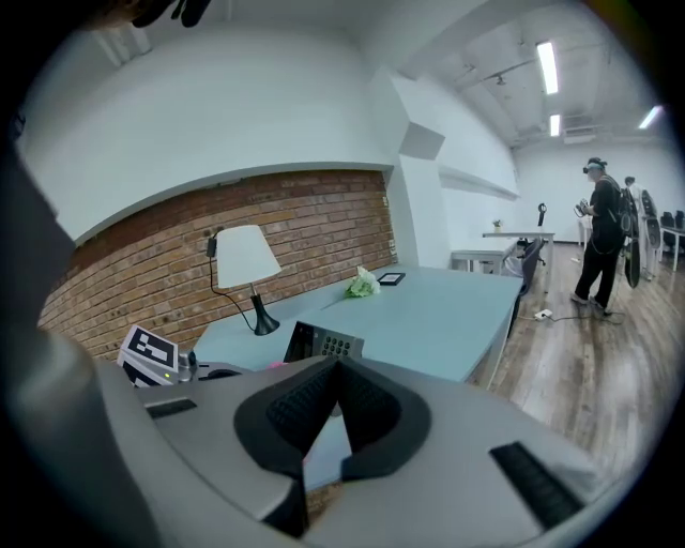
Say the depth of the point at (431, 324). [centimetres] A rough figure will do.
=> About 38 centimetres.
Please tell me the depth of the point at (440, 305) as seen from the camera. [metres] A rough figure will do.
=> Estimated at 0.46 metres.
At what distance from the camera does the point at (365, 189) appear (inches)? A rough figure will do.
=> It's about 39 inches away.
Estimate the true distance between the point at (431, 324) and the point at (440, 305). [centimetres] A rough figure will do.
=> Approximately 11 centimetres.
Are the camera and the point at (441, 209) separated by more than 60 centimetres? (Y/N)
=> Y
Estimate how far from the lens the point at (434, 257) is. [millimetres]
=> About 1035 millimetres from the camera.
